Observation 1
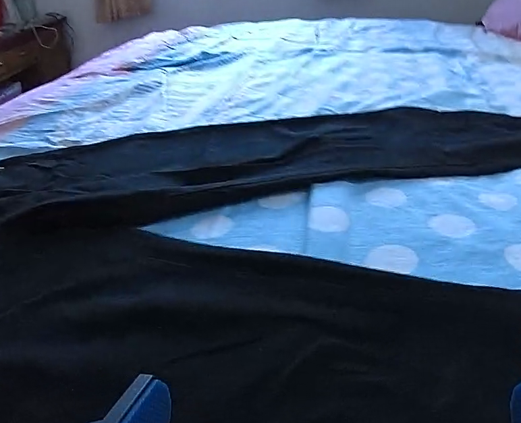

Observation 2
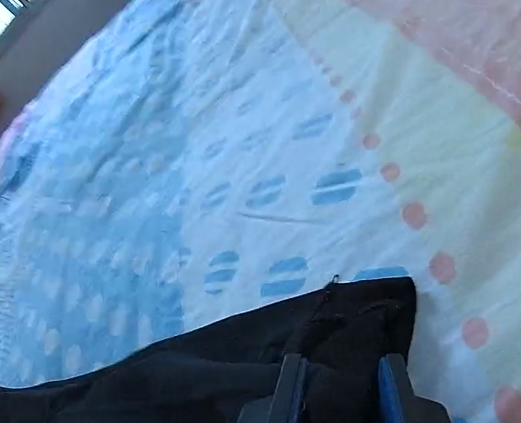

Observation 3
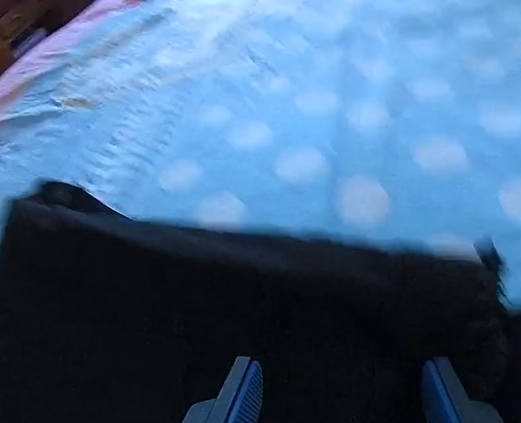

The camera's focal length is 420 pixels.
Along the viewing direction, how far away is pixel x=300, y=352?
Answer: Looks like 5.5 inches.
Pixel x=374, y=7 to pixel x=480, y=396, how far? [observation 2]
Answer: Approximately 14.5 inches.
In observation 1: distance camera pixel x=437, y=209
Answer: 11.4 inches.
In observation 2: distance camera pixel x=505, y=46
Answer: Maybe 8.1 inches.
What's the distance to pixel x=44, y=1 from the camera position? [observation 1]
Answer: Looks like 88.2 inches.
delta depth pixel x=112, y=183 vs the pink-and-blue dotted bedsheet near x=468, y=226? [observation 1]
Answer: Pixel x=112, y=183 sits 4.1 inches further back.
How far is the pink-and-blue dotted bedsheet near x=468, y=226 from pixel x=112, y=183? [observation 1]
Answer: It comes to 11.9 inches.
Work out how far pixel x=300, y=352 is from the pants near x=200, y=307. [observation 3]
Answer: I'd say 1.8 inches.
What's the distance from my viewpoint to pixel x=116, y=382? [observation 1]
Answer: 7.8 inches or so.
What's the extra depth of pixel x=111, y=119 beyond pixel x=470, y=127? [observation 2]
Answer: Around 17.8 inches, I think.
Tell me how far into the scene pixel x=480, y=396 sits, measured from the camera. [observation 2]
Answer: That's 4.3 inches.
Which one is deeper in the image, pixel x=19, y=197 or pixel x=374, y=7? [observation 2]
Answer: Pixel x=19, y=197 is further.
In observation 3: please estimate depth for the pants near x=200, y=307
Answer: I'd estimate 6.5 inches.
